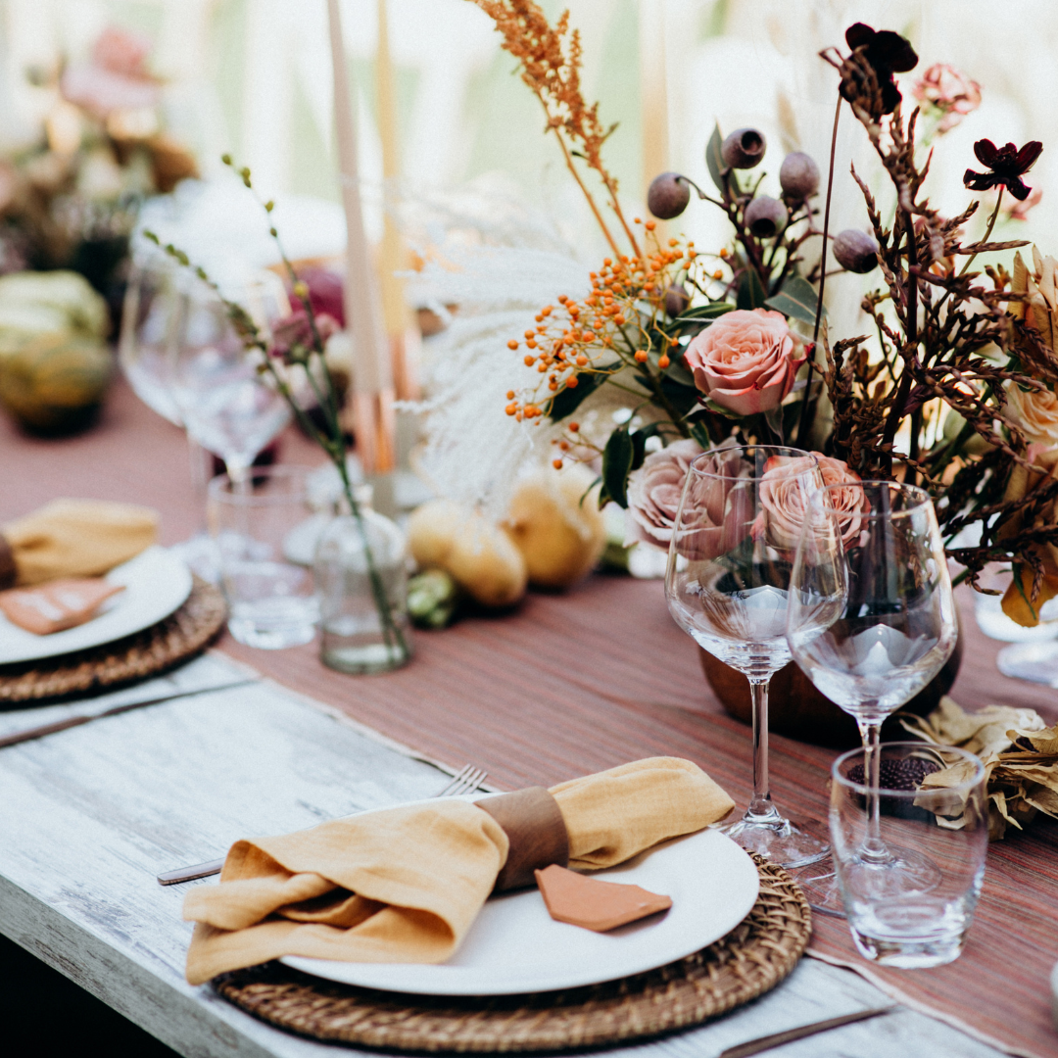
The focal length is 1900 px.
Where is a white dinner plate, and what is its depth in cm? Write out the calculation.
Location: (566, 948)
Endpoints: (282, 961), (756, 881)
Apparent size = √((756 − 282)² + (961 − 881)²) = 481 px
Actual size ≈ 23.2 cm
Distance from the camera = focal length × actual size / apparent size = 1900 × 23.2 / 481 = 91.6 cm
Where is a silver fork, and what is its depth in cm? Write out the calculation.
Location: (450, 790)
Endpoints: (158, 882), (488, 774)
Apparent size = √((488 − 158)² + (882 − 774)²) = 347 px
Actual size ≈ 20.4 cm
Distance from the camera = focal length × actual size / apparent size = 1900 × 20.4 / 347 = 111.7 cm
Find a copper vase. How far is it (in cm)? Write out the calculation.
Location: (812, 704)
Endpoints: (717, 697), (936, 706)
Apparent size = √((936 − 717)² + (706 − 697)²) = 219 px
Actual size ≈ 13.3 cm
Distance from the camera = focal length × actual size / apparent size = 1900 × 13.3 / 219 = 115.4 cm
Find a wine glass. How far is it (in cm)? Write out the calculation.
Location: (870, 637)
Endpoints: (870, 481), (876, 894)
Apparent size = √((876 − 870)² + (894 − 481)²) = 413 px
Actual size ≈ 20.6 cm
Distance from the camera = focal length × actual size / apparent size = 1900 × 20.6 / 413 = 94.8 cm
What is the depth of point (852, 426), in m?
1.059
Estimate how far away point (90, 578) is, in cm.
139.7
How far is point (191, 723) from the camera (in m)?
1.222
